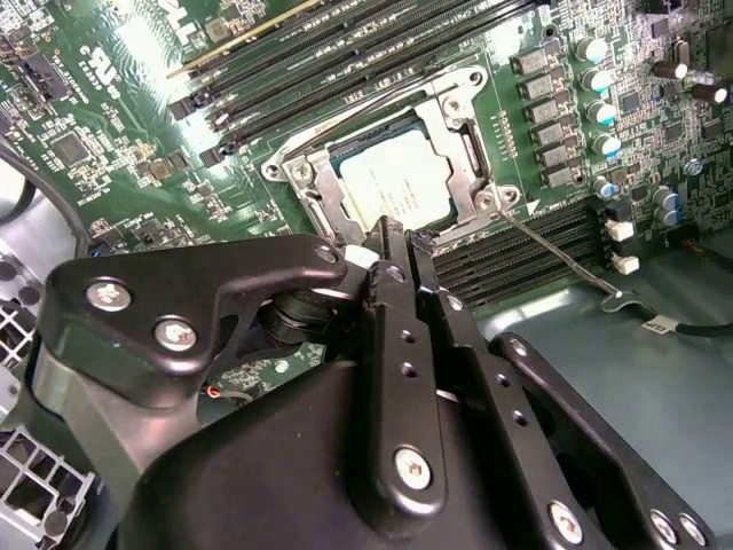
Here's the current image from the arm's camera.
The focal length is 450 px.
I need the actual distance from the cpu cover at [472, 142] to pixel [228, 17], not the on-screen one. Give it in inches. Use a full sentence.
A straight line from the cpu cover at [472, 142] to pixel [228, 17] would be 4.3 in long.
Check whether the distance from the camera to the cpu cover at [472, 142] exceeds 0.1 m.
Yes.
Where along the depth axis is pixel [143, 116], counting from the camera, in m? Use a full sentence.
In this image, the depth of pixel [143, 116] is roughly 0.187 m.
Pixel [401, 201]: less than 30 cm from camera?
Yes.
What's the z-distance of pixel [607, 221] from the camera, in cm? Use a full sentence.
The distance from the camera to pixel [607, 221] is 20.9 cm.
